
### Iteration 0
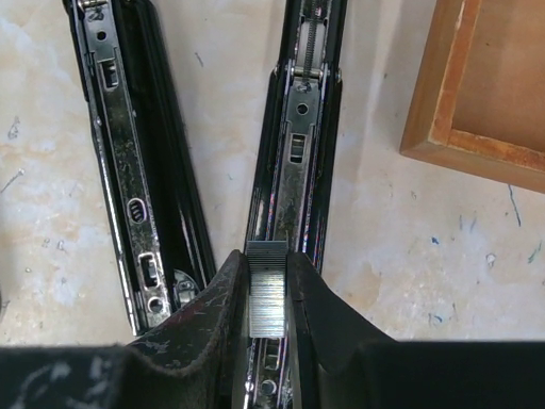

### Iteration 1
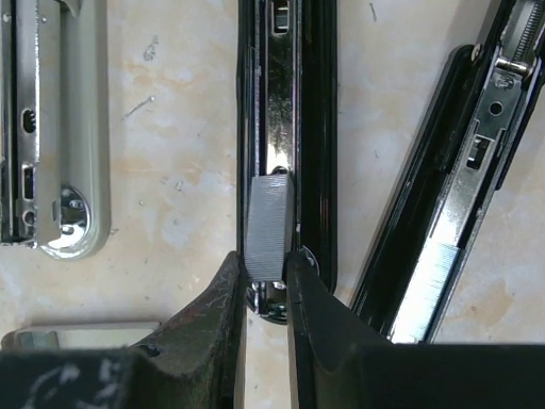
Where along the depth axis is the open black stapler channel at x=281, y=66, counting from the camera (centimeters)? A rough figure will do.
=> About 16 centimeters.
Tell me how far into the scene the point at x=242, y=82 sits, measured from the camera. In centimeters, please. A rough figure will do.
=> About 18 centimeters.
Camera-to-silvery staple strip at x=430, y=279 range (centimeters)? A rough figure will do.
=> About 16 centimeters.
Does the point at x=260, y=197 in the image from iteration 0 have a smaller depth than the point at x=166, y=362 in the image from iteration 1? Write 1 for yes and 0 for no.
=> 0
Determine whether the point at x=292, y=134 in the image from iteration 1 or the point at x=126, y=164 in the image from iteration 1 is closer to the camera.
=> The point at x=292, y=134 in the image from iteration 1.
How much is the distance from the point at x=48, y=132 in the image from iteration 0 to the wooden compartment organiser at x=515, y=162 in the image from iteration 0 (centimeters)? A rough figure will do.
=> About 19 centimeters.
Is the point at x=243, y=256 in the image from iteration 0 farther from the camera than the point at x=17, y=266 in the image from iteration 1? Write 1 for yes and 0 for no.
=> 0
